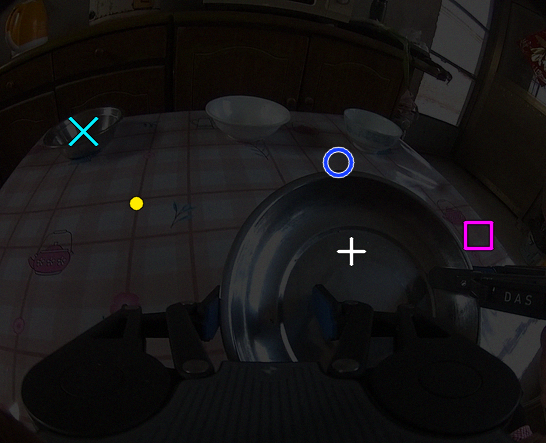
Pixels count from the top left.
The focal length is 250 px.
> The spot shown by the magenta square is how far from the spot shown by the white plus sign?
Approx. 34.9 cm
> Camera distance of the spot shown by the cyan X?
Approx. 37.1 cm
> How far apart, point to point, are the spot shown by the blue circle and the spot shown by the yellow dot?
Approx. 33.7 cm
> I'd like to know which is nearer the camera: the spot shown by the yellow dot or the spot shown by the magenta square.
The spot shown by the yellow dot
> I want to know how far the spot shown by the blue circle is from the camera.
Approx. 43.5 cm
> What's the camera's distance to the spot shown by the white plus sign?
Approx. 18.6 cm
